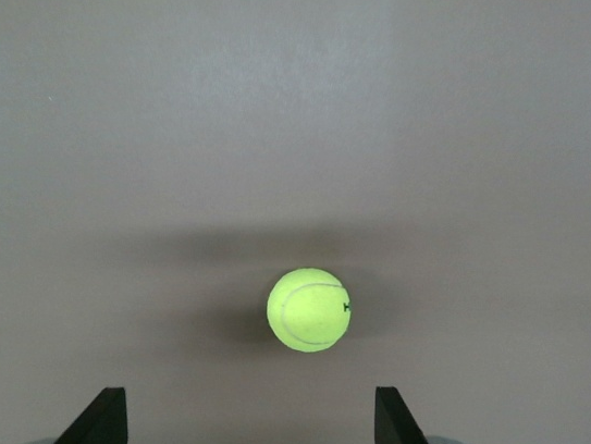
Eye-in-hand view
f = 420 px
### which is deeper the spot at (389, 332) or the spot at (164, 25)
Return JSON.
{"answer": "spot at (389, 332)"}

### which is deeper the spot at (131, 40) or the spot at (48, 353)
Return JSON.
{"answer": "spot at (48, 353)"}

### Compute the depth of the spot at (297, 152) in camera coordinates. Report lengths in millimetres. Return JSON.
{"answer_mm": 339}

### In this image, is the spot at (108, 345) over 200 millimetres away from the camera? Return JSON.
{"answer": true}

### Along the viewing direction, how far away is the spot at (124, 341)? Report lengths in millimetres. Return JSON.
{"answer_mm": 365}

### Length of the straight line joining the spot at (389, 332) and the spot at (108, 345)? Report lengths in millimetres. Return JSON.
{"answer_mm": 251}

### how far is the spot at (164, 25) from the spot at (124, 341) in real life
Report lengths in millimetres. Return JSON.
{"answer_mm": 264}

### I'm wondering how far the spot at (48, 353) is from the spot at (131, 40). Report lengths in millimetres. Return JSON.
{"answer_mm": 276}

